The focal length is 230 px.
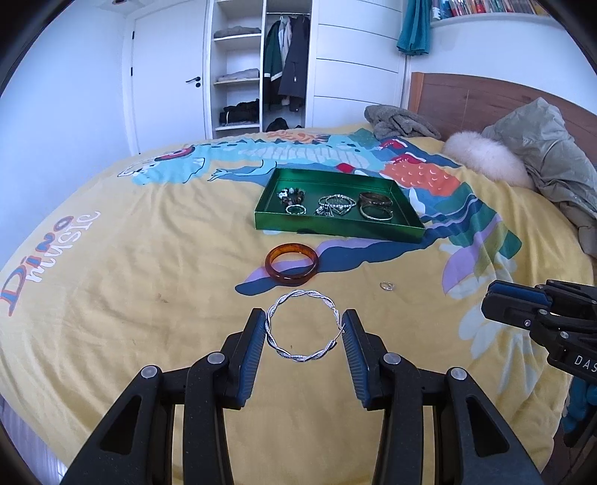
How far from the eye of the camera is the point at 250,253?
341 millimetres

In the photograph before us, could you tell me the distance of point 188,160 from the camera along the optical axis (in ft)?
2.306

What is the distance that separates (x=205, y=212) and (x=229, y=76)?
1.656 meters

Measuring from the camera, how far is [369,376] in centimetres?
7.1

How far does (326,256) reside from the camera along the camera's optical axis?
13.28 inches

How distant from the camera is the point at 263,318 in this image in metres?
0.113

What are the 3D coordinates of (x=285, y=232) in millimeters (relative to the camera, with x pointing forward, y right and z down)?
(384, -31, -37)

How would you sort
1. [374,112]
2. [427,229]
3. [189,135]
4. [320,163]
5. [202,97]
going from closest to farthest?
[427,229]
[320,163]
[374,112]
[202,97]
[189,135]

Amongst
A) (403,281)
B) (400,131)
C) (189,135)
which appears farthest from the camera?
(189,135)

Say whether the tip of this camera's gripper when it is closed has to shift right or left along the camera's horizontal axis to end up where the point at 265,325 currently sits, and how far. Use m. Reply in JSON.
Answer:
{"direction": "left", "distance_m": 0.020}

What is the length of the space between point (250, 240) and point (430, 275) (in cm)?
29.1

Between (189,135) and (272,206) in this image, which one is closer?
(272,206)

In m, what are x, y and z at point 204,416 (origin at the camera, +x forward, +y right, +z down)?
(0.048, -0.028, 0.045)

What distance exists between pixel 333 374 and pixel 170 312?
8.17 inches

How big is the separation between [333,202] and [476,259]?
31.4 centimetres

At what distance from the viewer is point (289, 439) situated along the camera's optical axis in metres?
0.157

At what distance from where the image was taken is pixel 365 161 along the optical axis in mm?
712

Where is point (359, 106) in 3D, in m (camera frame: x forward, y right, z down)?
(1.409, 0.410, -1.095)

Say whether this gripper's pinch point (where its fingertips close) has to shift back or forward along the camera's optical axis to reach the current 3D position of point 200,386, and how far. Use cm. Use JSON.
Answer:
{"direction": "back", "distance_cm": 7.1}

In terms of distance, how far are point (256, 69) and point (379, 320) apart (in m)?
1.857

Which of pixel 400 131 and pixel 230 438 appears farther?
pixel 400 131

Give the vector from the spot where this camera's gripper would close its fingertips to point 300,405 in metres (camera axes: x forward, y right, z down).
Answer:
(0.054, -0.003, 0.108)

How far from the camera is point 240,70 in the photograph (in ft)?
5.017

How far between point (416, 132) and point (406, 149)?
188 mm

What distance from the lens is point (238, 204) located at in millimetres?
450

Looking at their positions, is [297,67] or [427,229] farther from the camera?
[297,67]

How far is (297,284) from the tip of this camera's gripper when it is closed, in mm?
170
